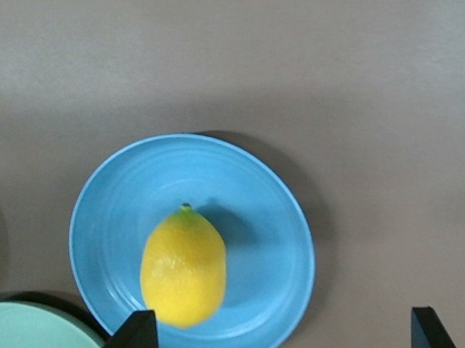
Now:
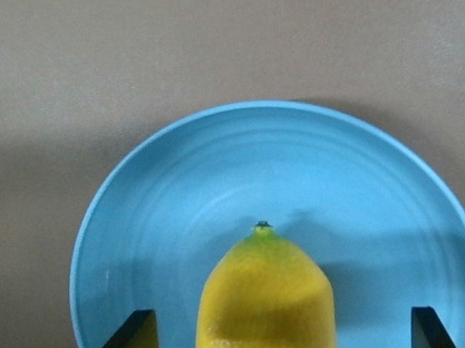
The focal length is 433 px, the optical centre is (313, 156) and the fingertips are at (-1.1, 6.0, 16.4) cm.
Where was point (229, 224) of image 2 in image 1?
[169, 202]
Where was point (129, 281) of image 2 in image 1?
[106, 229]
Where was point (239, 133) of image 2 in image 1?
[178, 148]
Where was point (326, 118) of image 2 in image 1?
[229, 148]
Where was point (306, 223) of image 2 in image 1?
[215, 205]
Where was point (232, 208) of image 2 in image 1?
[172, 192]
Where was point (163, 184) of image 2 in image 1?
[130, 175]
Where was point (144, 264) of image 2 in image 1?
[116, 221]
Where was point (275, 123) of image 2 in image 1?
[200, 145]
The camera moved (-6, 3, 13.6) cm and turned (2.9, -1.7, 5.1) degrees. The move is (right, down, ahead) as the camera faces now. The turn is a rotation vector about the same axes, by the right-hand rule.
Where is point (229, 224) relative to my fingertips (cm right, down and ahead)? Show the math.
In image 1: (169, 202)
Lens distortion: small
With the camera's turn undone = (169, 202) rotated by (-2.9, 1.7, -5.1) degrees = (188, 236)
Parallax in x = 188 − 229 = -41 px
Pixels from centre = 188 − 313 = -125 px
Depth = (focal length × move right − pixels from centre × move ahead) / parallax = (433 × (-6) − (-125) × 13.6) / (-41) = (-2598 − (-1700)) / (-41) = -898 / (-41) = 21.9 cm
Right of the camera = (x − centre x) × depth / focal length = (229 − 313) × 21.9 / 433 = -4.2 cm
Down from the camera = (y − centre y) × depth / focal length = (224 − 156) × 21.9 / 433 = 3.4 cm
From the fingertips = (right, down, depth) − fingertips = (-4.2, 3.4, 21.9) − (-1.1, 6.0, 16.4) = (-3.1, -2.6, 5.5) cm
Between the fingers? no
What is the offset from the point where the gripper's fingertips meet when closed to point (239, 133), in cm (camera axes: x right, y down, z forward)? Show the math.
In image 1: (178, 148)
Lens distortion: small
With the camera's turn undone = (178, 148) rotated by (-2.9, 1.7, -5.1) degrees = (193, 181)
Parallax in y = 181 − 133 = 48 px
Pixels from centre = 181 − 156 = 25 px
Depth = (focal length × move down − pixels from centre × move ahead) / parallax = (433 × 3 − 25 × 13.6) / 48 = (1299 − 340) / 48 = 959 / 48 = 20.0 cm
Right of the camera = (x − centre x) × depth / focal length = (239 − 313) × 20.0 / 433 = -3.4 cm
Down from the camera = (y − centre y) × depth / focal length = (133 − 156) × 20.0 / 433 = -1.1 cm
From the fingertips = (right, down, depth) − fingertips = (-3.4, -1.1, 20.0) − (-1.1, 6.0, 16.4) = (-2.3, -7.1, 3.6) cm
Between the fingers? no
